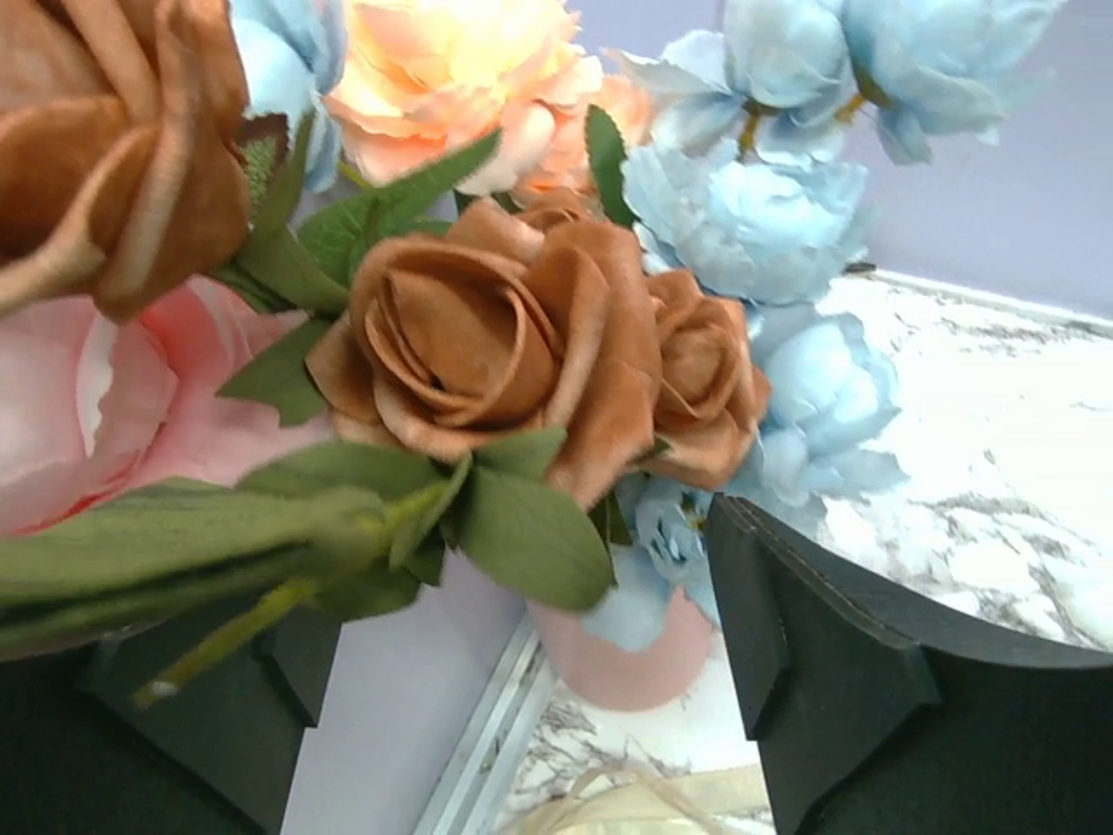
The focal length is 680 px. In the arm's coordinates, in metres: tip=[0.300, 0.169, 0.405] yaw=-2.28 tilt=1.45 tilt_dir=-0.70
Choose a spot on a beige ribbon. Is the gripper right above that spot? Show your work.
Beige ribbon: pixel (654, 804)
Spot straight below the gripper: (616, 755)
Offset right in the picture ≈ 0.025 m
Offset up in the picture ≈ -0.032 m
Picture right, in the arm's axes = (cos(yaw), sin(yaw)) = (cos(-2.28), sin(-2.28)) = (-0.651, -0.759)
Picture up, in the arm's axes = (-sin(yaw), cos(yaw)) = (0.759, -0.651)
Move = offset right × picture right + offset up × picture up = 0.025 × (-0.651, -0.759) + (-0.032) × (0.759, -0.651) = (-0.041, 0.002) m
Target = tip + move = (0.300, 0.169) + (-0.041, 0.002) = (0.259, 0.171) m
Distance to move = √((-0.041)² + 0.002²) = 0.041 m
Lined up (within 0.02 m)? 0.041 ≥ 0.02, so no
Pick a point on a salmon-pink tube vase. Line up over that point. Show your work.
Salmon-pink tube vase: pixel (609, 677)
Spot straight below the gripper: (616, 755)
Offset right in the picture ≈ 0.001 m
Offset up in the picture ≈ 0.036 m
Picture right, in the arm's axes = (cos(yaw), sin(yaw)) = (cos(-2.28), sin(-2.28)) = (-0.651, -0.759)
Picture up, in the arm's axes = (-sin(yaw), cos(yaw)) = (0.759, -0.651)
Move = offset right × picture right + offset up × picture up = 0.001 × (-0.651, -0.759) + 0.036 × (0.759, -0.651) = (0.027, -0.024) m
Target = tip + move = (0.300, 0.169) + (0.027, -0.024) = (0.327, 0.145) m
Distance to move = √(0.027² + (-0.024)²) = 0.036 m
Lined up before moving (within 0.02 m)? 0.036 ≥ 0.02, so no
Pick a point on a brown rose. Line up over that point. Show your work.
Brown rose: pixel (708, 413)
Spot straight below the gripper: (616, 755)
Offset right in the picture ≈ 0.040 m
Offset up in the picture ≈ 0.018 m
Picture right, in the arm's axes = (cos(yaw), sin(yaw)) = (cos(-2.28), sin(-2.28)) = (-0.651, -0.759)
Picture up, in the arm's axes = (-sin(yaw), cos(yaw)) = (0.759, -0.651)
Move = offset right × picture right + offset up × picture up = 0.040 × (-0.651, -0.759) + 0.018 × (0.759, -0.651) = (-0.012, -0.042) m
Target = tip + move = (0.300, 0.169) + (-0.012, -0.042) = (0.288, 0.127) m
Distance to move = √((-0.012)² + (-0.042)²) = 0.044 m
Lined up before moving (within 0.02 m)? 0.044 ≥ 0.02, so no
